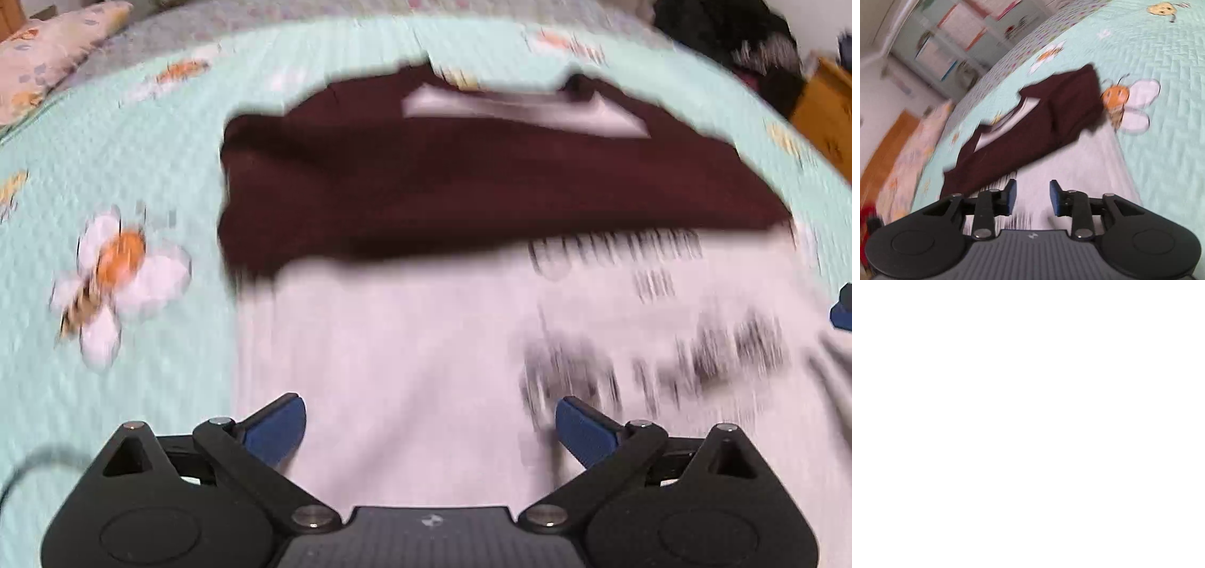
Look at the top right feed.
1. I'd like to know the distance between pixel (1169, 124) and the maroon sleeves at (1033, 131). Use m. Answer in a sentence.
The maroon sleeves at (1033, 131) lies at a distance from pixel (1169, 124) of about 0.191 metres.
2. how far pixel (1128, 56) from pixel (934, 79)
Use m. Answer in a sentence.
The vector from pixel (1128, 56) to pixel (934, 79) has a length of 2.705 metres.
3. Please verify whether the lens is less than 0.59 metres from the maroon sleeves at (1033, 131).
Yep
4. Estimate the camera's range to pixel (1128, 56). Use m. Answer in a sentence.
In camera coordinates, pixel (1128, 56) has a depth of 0.239 metres.
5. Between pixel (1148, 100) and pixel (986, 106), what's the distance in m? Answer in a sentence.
Taking depth into account, pixel (1148, 100) and pixel (986, 106) are 0.570 metres apart.
